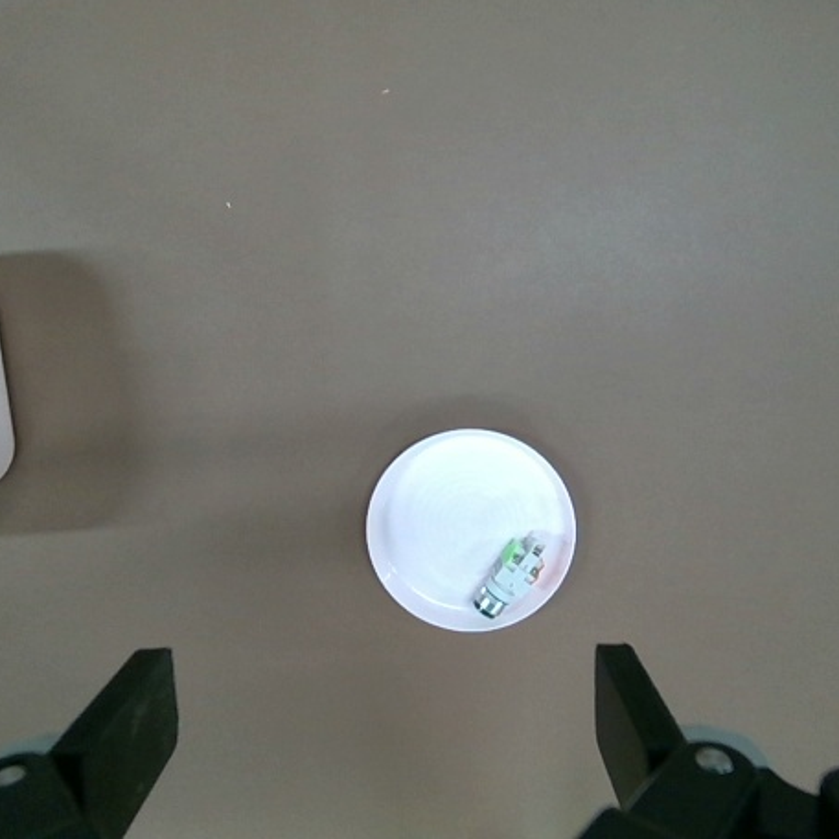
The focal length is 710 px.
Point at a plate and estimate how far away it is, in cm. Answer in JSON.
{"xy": [468, 490], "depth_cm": 63.6}
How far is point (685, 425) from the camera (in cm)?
62.3
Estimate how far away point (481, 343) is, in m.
0.625
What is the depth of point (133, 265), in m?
0.634
